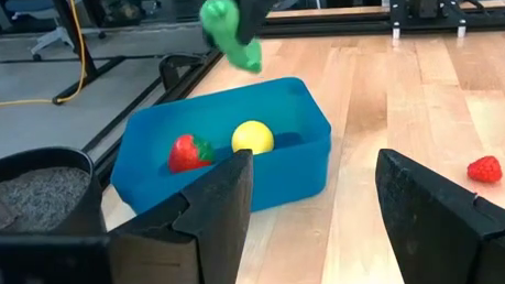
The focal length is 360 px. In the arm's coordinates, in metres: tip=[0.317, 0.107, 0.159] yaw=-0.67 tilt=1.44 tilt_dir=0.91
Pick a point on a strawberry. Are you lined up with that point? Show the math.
Strawberry: pixel (483, 170)
Spot straight below the gripper: below the picture
Offset right in the picture ≈ 0.145 m
Offset up in the picture ≈ 0.158 m
Picture right, in the arm's axes = (cos(yaw), sin(yaw)) = (cos(-0.67), sin(-0.67)) = (0.784, -0.621)
Picture up, in the arm's axes = (-sin(yaw), cos(yaw)) = (0.621, 0.784)
Move = offset right × picture right + offset up × picture up = 0.145 × (0.784, -0.621) + 0.158 × (0.621, 0.784) = (0.212, 0.034) m
Goal = tip + move = (0.317, 0.107) + (0.212, 0.034) = (0.529, 0.141) m
Distance to move = √(0.212² + 0.034²) = 0.215 m
Lined up (within 0.02 m)? 0.215 ≥ 0.02, so no
